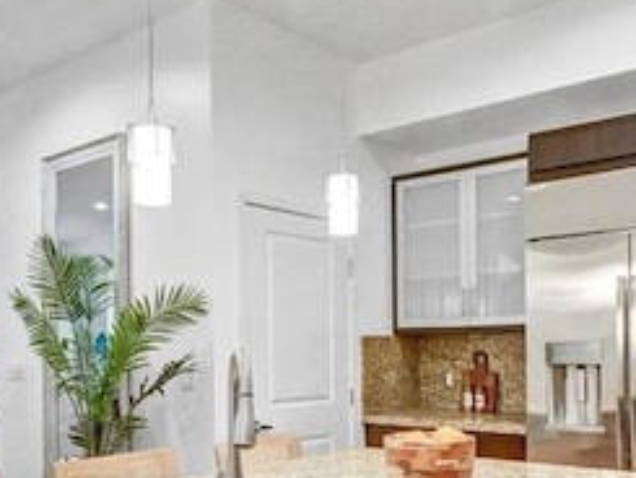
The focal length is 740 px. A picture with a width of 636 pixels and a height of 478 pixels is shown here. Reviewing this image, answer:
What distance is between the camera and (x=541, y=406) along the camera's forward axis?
3.57 m

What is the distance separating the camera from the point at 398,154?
469 centimetres

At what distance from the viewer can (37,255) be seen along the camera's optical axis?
4279 mm

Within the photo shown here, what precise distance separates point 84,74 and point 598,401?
3.22m

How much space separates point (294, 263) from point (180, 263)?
0.59 meters

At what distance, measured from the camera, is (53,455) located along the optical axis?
412 cm

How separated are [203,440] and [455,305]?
1684 mm

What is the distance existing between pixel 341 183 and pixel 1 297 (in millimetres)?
3067

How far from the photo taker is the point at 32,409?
4324 mm

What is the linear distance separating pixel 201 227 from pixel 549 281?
66.8 inches

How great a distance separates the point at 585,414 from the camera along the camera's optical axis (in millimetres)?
3463

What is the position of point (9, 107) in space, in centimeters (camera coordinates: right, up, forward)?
(-198, 81, 484)

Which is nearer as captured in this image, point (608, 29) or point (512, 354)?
point (608, 29)

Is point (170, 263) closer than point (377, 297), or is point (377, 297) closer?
point (170, 263)

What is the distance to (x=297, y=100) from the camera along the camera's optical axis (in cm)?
404

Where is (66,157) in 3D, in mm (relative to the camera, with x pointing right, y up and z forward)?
(-1463, 448, 4353)

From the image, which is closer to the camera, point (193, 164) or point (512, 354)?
point (193, 164)

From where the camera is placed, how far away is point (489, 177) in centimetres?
429

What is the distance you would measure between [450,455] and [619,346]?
1.79 m

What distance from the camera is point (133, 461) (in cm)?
218

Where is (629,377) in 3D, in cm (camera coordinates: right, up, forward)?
(138, -63, 327)
